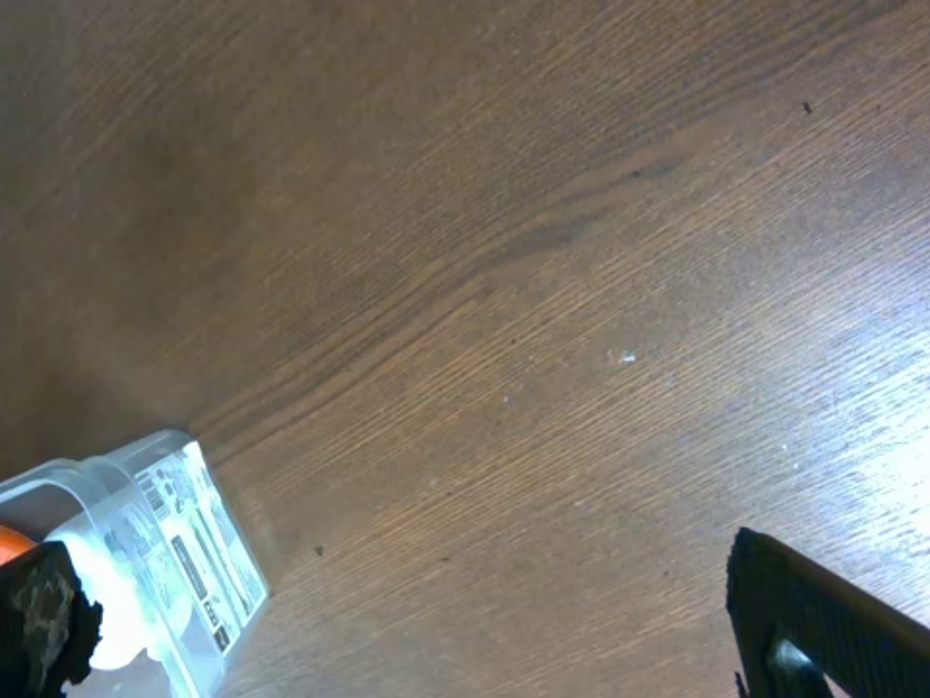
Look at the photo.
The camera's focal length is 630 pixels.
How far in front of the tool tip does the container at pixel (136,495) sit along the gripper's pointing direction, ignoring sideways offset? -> 149 mm
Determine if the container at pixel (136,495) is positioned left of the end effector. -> yes
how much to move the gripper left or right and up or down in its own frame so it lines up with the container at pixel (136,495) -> 106 mm left and 101 mm down
